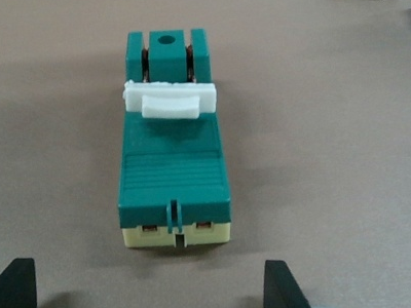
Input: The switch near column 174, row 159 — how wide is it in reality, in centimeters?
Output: ~4.2 centimeters
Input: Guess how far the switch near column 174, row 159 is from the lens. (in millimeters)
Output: ~165 millimeters
